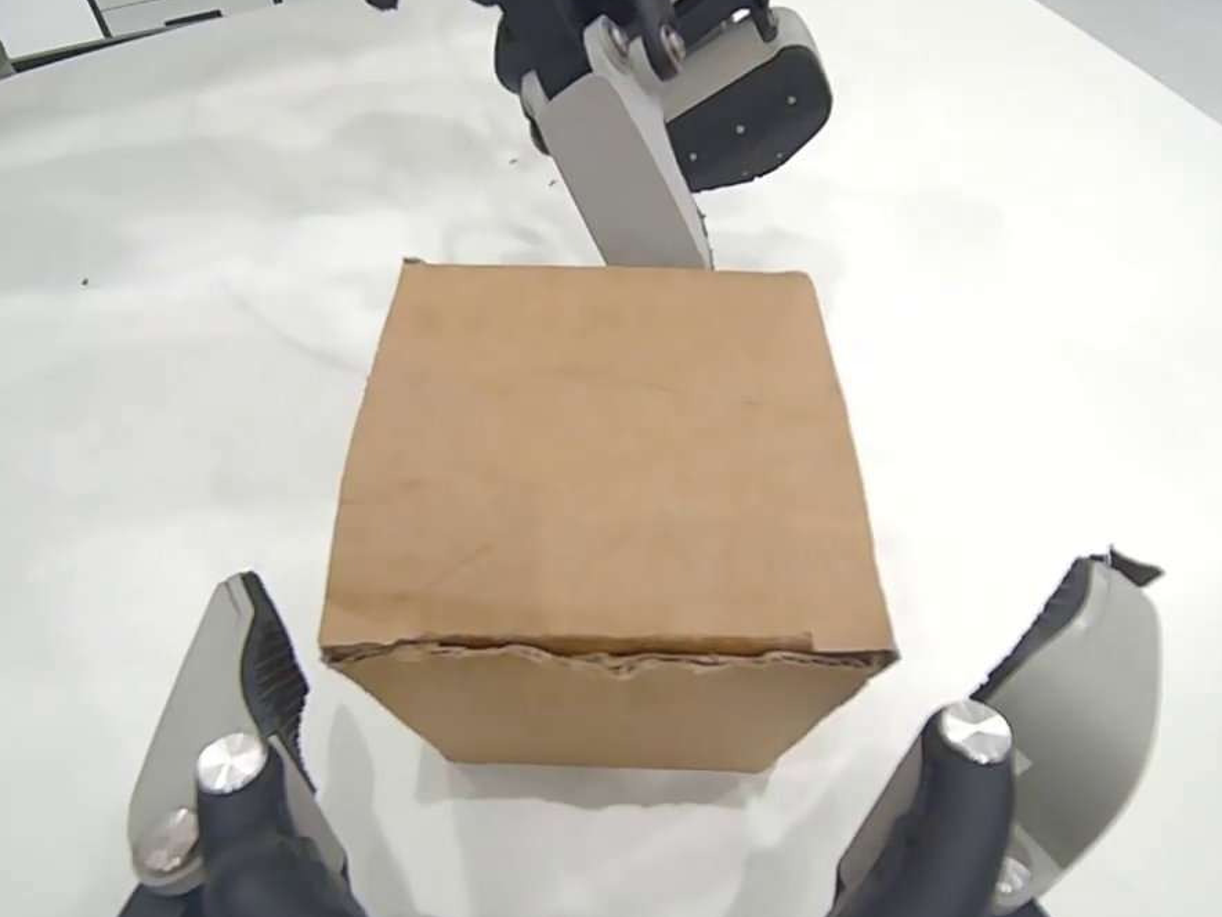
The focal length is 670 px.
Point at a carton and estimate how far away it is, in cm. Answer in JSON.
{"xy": [613, 479], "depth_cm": 9.0}
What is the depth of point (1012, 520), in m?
0.198
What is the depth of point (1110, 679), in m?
0.073
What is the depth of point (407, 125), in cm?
29.6
